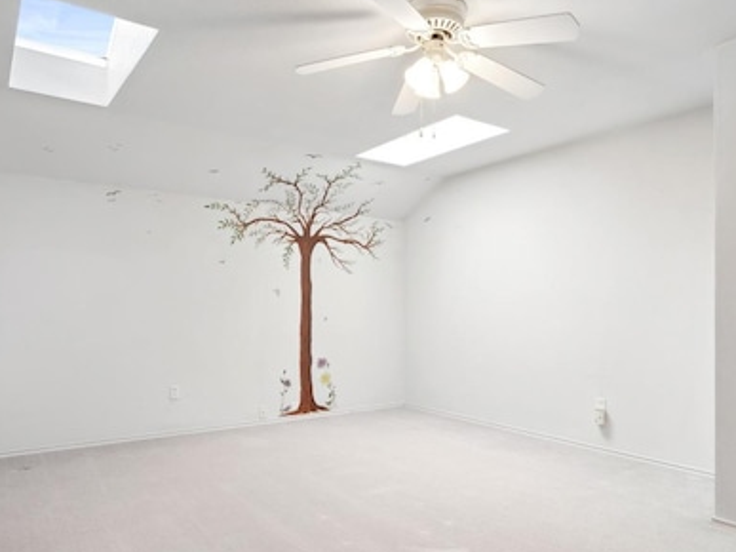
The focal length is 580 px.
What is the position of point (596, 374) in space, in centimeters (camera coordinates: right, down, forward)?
(181, 78, 446)

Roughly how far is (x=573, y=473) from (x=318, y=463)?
1.80 m

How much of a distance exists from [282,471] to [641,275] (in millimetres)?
2978

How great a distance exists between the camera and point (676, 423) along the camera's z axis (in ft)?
12.9

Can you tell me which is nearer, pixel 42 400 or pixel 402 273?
pixel 42 400

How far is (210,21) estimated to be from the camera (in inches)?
110

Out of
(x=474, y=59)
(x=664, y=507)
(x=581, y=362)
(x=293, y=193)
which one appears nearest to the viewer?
(x=474, y=59)

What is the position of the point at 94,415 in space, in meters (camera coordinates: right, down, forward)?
(-2.27, 1.17, 4.80)

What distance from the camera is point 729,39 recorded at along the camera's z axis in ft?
9.52

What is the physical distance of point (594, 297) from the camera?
178 inches

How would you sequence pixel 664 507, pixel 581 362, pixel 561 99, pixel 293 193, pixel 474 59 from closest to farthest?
pixel 474 59, pixel 664 507, pixel 561 99, pixel 581 362, pixel 293 193

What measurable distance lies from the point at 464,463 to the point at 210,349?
8.49 ft

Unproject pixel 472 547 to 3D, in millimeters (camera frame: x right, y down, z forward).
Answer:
(496, 1284, 2625)

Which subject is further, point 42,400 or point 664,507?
point 42,400

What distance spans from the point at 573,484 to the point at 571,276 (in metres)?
1.78

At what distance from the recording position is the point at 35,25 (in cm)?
340

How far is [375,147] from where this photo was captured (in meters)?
4.86

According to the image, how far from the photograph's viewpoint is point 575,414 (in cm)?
457

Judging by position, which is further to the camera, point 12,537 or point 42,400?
point 42,400

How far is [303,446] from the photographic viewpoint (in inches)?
183

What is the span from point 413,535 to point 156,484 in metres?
1.83

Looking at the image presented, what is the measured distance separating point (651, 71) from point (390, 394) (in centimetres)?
421

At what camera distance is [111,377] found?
4.88 meters
